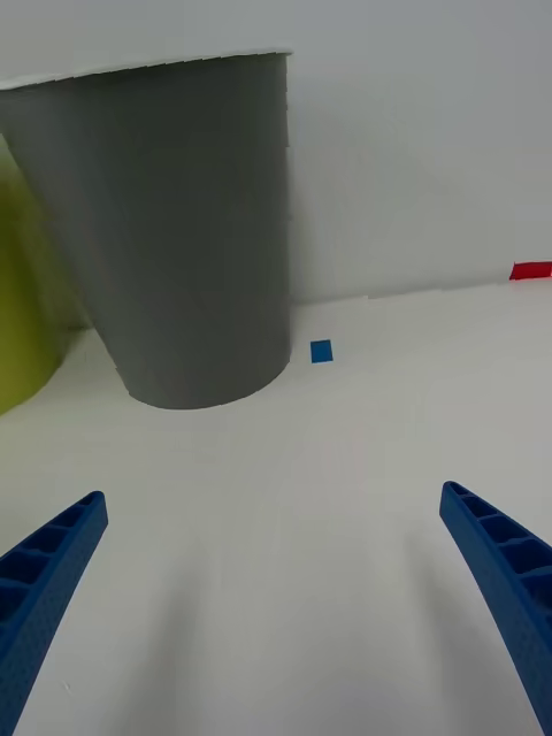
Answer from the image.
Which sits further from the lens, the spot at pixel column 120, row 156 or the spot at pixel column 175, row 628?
The more distant is the spot at pixel column 120, row 156.
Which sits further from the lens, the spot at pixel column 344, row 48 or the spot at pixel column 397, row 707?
The more distant is the spot at pixel column 344, row 48.
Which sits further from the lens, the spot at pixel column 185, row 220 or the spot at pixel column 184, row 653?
The more distant is the spot at pixel column 185, row 220.
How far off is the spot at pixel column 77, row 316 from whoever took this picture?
0.50 m or so.
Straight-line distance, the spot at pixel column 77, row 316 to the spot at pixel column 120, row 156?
I'd say 0.30 m.
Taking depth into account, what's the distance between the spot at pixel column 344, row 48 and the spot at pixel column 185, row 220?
Looks like 0.24 m.
